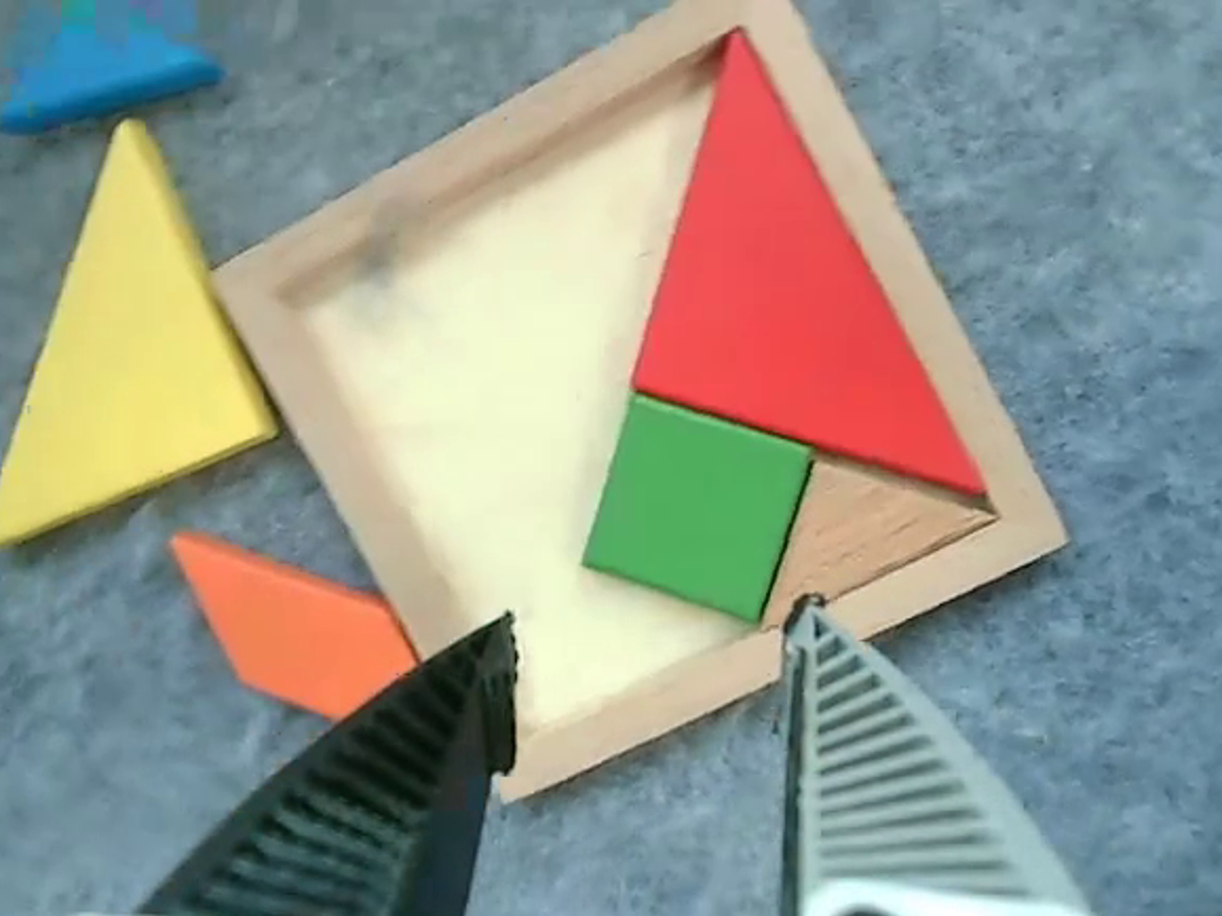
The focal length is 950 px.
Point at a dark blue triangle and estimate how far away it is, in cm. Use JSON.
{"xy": [91, 72], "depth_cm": 19.0}
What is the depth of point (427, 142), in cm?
19.1
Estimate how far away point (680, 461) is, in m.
0.181
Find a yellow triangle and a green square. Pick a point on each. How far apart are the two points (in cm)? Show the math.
Yellow triangle: at (142, 389), depth ≈ 19.2 cm
Green square: at (701, 494), depth ≈ 18.1 cm
Offset across the image ≈ 11.3 cm
Depth offset = 19.2 − 18.1 = 1.1 cm
Distance = √(offset across the image² + depth offset²) = √(11.3² + 1.1²) = 11.4 cm
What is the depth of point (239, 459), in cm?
20.1
